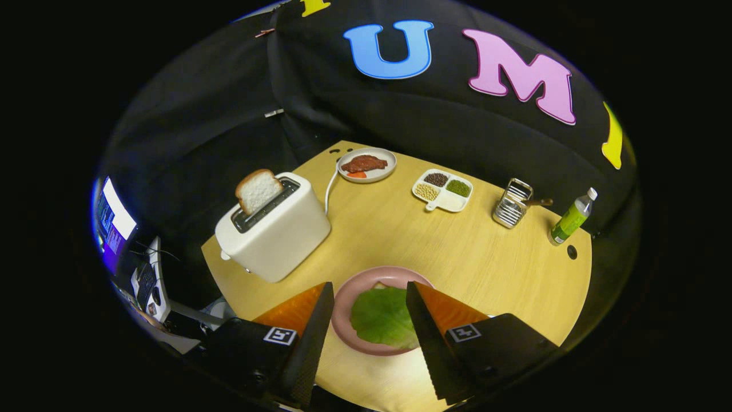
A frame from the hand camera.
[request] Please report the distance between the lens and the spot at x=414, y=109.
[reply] 53.3 centimetres
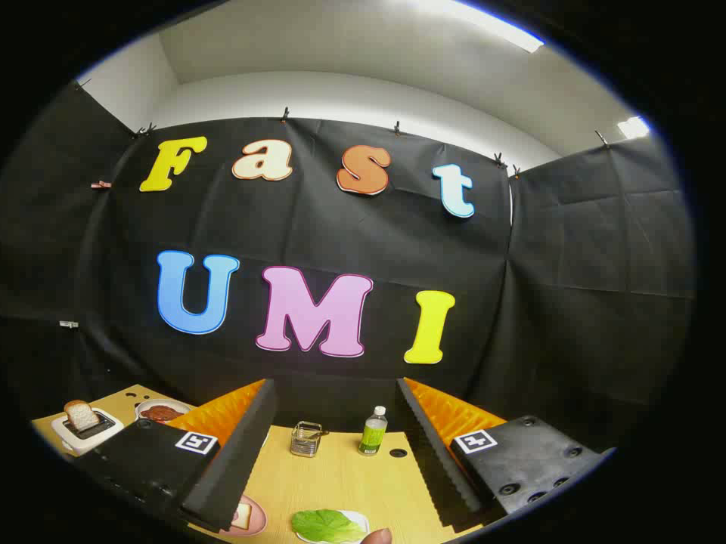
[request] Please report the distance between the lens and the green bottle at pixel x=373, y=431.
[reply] 53.1 centimetres
